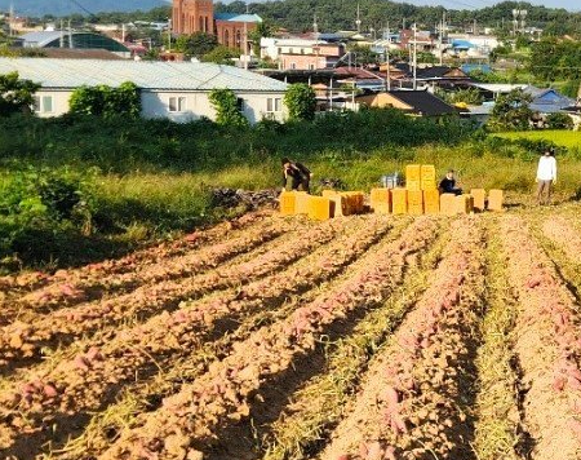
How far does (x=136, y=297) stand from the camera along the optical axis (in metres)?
10.6

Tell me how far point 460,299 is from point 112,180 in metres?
9.09

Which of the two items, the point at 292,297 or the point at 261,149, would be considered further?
the point at 261,149

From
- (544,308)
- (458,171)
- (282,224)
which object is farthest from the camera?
(458,171)

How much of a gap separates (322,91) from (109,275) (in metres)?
68.0

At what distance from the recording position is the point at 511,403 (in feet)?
24.2

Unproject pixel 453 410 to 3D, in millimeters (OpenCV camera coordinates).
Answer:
(1138, 1255, 7091)

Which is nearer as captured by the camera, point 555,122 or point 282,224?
point 282,224

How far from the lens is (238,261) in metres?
13.9

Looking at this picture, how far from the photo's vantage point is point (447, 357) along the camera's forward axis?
27.4 ft

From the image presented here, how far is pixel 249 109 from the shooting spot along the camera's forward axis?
46.3 metres

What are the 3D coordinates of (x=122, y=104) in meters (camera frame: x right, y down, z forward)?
(-6.64, -4.96, 40.49)

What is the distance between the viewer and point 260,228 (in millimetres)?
17805

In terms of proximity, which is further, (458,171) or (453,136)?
(453,136)

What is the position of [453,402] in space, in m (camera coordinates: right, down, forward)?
(1.16, 1.23, 7.26)

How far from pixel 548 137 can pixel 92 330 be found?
122 feet

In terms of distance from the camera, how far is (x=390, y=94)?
59838 mm

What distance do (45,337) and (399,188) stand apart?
1321 centimetres

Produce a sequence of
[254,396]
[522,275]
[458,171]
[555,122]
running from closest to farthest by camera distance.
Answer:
1. [254,396]
2. [522,275]
3. [458,171]
4. [555,122]

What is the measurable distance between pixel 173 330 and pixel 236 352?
0.79 m

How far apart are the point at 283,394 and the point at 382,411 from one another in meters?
1.06

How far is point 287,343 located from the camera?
8.60 m

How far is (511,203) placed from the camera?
23297mm
